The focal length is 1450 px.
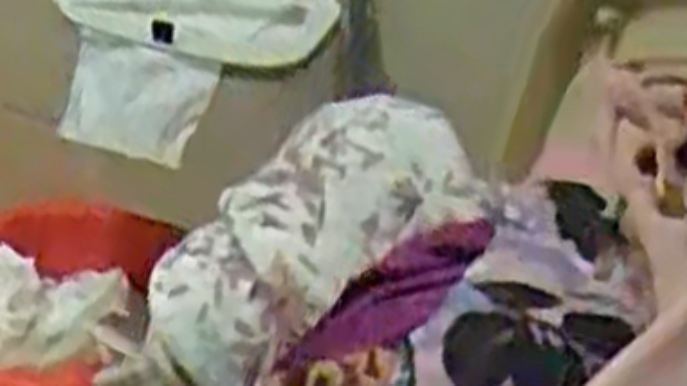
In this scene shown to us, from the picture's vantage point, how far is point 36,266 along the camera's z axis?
161.9 cm

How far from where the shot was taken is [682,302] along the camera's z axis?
37.0 centimetres

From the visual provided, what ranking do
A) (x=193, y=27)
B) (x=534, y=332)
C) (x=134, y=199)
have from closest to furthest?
(x=534, y=332) < (x=193, y=27) < (x=134, y=199)

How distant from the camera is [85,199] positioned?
1560mm

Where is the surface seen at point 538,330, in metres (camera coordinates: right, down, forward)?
(0.046, 0.033, 0.350)

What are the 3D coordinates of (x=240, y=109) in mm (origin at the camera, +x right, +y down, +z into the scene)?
(-95, -77, 1335)

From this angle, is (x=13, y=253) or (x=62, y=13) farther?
(x=13, y=253)

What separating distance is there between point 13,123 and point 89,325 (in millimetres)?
248

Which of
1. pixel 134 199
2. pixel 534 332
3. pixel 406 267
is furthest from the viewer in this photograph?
pixel 134 199

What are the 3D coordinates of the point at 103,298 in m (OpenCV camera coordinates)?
(-0.258, 0.114, 1.547)

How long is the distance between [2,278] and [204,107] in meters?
0.40

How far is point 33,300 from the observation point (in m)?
1.58

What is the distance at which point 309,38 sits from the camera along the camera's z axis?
1382mm

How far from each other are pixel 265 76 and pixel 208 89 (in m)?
0.06

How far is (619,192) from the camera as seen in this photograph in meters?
0.41

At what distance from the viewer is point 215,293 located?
1.394 ft

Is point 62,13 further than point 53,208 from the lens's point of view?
No

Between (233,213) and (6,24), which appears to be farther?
(6,24)

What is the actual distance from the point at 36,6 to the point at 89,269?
0.998 feet

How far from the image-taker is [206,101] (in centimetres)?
134.6

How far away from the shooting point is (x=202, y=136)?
1386mm

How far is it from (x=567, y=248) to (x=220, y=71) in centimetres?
98.5

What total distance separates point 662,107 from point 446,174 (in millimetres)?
67
